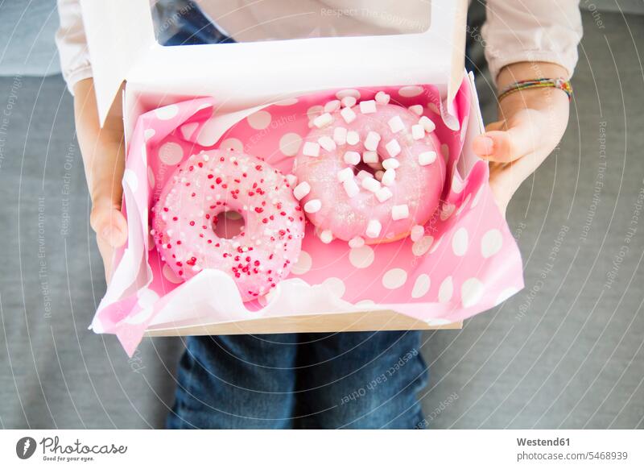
| the pink glazed doughnut with marshmallows @ x=370, y=171 width estimate | 9 centimeters |
